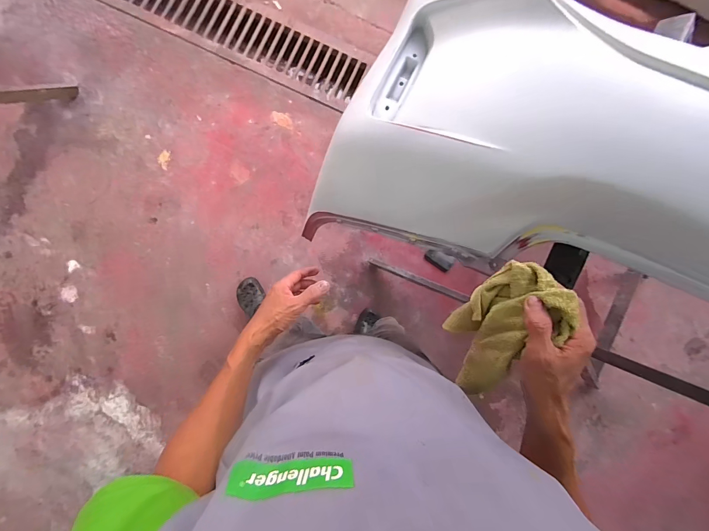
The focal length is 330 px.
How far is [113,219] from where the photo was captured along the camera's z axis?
54.47 inches

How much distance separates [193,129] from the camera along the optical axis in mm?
1443

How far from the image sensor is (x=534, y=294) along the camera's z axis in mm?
372

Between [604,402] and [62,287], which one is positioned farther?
[604,402]

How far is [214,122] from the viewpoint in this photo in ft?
4.74

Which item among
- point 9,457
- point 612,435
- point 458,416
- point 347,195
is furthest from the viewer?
point 612,435

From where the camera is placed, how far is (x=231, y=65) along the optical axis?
146.5 centimetres

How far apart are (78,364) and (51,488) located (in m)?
0.54

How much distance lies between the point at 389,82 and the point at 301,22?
131.8 centimetres

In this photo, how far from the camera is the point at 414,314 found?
58.17 inches

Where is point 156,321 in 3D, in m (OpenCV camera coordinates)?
(-0.844, 0.241, 1.394)

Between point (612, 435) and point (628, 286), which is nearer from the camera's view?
point (628, 286)

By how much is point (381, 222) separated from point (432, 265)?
94.6 cm

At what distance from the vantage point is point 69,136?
139.9 centimetres

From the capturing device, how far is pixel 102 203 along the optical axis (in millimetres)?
1386

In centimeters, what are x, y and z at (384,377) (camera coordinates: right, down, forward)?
(3.5, 13.0, 37.7)

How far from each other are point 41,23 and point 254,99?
3.209ft

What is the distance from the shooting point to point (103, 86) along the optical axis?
1.42 metres

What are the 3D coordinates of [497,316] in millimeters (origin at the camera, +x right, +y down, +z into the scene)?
(179, 64, 410)

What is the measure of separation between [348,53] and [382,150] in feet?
4.21

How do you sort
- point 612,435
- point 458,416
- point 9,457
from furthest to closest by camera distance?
1. point 612,435
2. point 9,457
3. point 458,416

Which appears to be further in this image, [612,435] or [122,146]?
[612,435]

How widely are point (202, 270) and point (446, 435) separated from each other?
1.34 meters
